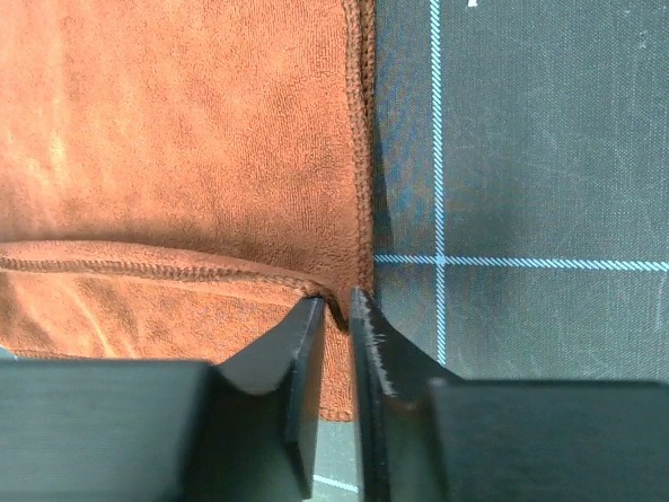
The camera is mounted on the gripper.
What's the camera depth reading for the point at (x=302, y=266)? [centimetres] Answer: 18.8 centimetres
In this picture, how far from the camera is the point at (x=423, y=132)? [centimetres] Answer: 16.2 centimetres
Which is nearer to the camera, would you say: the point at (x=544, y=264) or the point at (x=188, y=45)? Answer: the point at (x=544, y=264)
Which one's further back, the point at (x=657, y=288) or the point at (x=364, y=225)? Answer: the point at (x=364, y=225)
